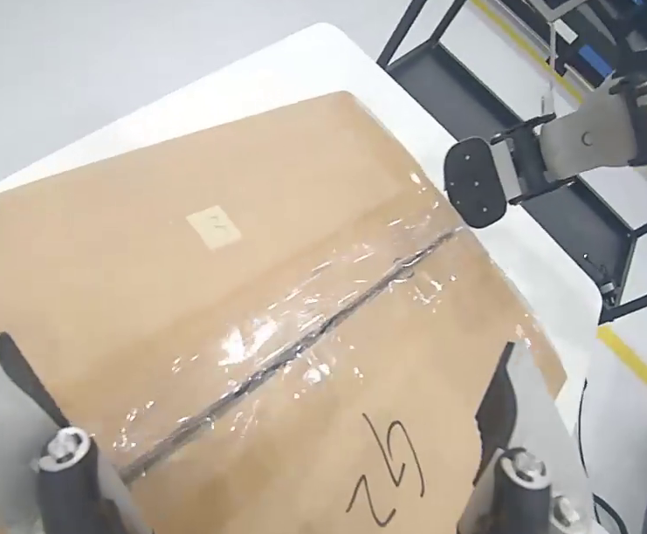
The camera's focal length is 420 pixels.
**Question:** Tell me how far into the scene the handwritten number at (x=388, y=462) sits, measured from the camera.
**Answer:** 172 mm.

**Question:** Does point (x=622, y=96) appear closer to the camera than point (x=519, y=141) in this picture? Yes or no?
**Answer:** Yes.

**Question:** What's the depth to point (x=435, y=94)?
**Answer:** 1110 mm.

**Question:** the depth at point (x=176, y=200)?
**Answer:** 189 mm.

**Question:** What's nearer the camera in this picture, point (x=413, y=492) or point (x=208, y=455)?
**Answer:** Point (x=208, y=455).

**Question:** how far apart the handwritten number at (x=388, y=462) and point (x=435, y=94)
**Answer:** 1095 mm.

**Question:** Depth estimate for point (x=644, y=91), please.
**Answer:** 215 mm.

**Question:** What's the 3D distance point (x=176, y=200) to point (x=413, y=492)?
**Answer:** 166 mm.

